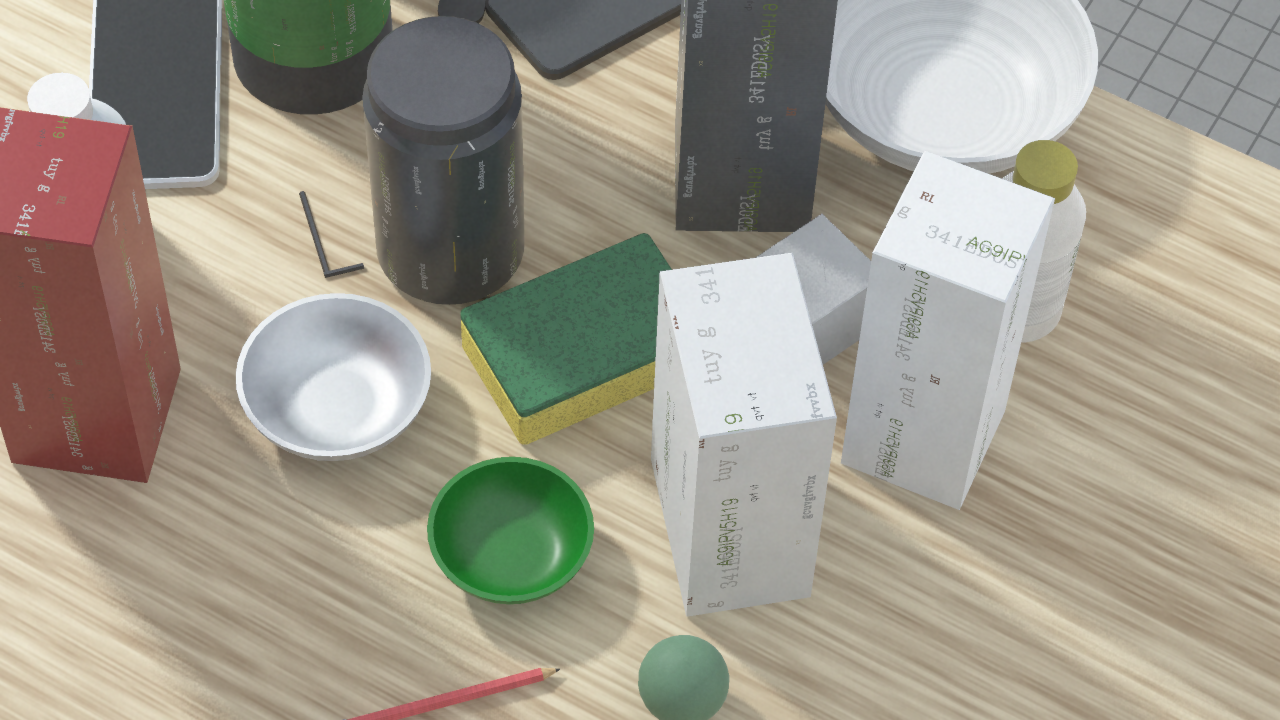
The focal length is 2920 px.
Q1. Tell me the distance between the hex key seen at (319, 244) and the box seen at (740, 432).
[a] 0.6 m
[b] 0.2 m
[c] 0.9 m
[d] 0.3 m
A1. [d] 0.3 m

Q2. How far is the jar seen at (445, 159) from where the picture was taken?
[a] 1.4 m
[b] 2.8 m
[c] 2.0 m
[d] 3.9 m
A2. [a] 1.4 m

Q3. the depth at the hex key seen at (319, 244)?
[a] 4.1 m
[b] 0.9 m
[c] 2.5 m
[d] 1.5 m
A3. [d] 1.5 m

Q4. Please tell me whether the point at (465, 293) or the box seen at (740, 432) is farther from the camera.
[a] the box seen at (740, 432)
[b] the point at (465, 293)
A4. [b] the point at (465, 293)

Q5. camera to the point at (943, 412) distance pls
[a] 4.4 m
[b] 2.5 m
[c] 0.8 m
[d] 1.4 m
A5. [d] 1.4 m

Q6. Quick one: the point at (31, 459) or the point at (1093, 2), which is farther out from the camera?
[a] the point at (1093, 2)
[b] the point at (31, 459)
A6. [a] the point at (1093, 2)

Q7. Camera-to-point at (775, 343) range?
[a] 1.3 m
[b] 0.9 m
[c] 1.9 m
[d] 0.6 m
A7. [a] 1.3 m

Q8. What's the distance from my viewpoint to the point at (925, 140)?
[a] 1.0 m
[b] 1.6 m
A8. [b] 1.6 m

